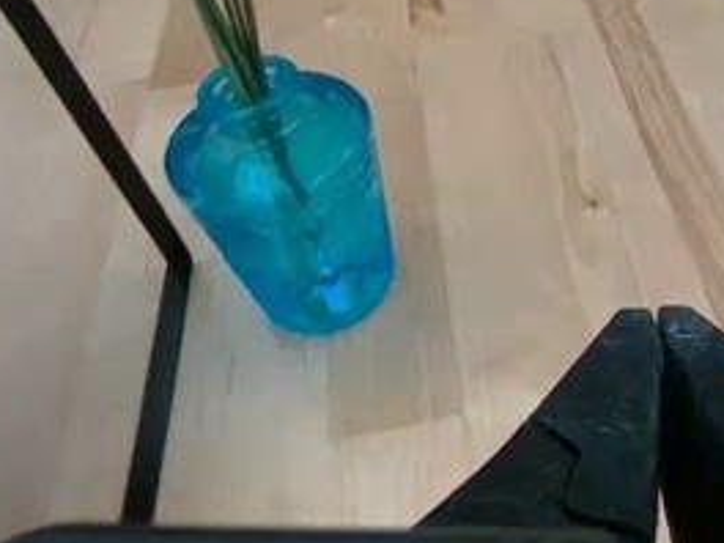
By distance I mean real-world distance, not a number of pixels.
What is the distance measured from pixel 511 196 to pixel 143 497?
180 mm

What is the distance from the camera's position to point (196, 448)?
335 millimetres

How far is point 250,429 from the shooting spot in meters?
0.333

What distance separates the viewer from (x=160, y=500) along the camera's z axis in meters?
0.324

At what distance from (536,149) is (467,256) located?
0.068m

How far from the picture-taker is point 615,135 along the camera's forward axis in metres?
0.386

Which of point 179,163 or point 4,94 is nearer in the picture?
point 179,163

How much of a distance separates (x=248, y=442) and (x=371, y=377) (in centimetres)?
4.7

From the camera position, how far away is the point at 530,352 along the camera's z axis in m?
0.322

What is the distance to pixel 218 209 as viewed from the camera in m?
0.307

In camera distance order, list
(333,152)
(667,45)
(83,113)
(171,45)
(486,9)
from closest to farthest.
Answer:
(333,152), (83,113), (667,45), (486,9), (171,45)

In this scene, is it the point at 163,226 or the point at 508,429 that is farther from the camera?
the point at 163,226

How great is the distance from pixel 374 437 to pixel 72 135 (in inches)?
10.04

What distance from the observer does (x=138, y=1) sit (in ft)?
1.855

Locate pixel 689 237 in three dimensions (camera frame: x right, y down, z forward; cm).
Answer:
(13.0, -1.3, 33.7)

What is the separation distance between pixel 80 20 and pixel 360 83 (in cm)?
20.5

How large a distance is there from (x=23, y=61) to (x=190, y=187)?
0.937 feet

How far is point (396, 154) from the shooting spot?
41.3 centimetres

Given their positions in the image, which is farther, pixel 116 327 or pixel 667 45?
pixel 667 45

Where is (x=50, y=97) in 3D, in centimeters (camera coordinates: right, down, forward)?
(-16.3, -9.5, 51.0)

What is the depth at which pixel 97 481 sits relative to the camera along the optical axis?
13.22 inches

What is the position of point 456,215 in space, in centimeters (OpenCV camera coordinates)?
(4.1, -2.4, 37.7)

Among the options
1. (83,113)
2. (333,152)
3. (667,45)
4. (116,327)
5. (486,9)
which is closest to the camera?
(333,152)
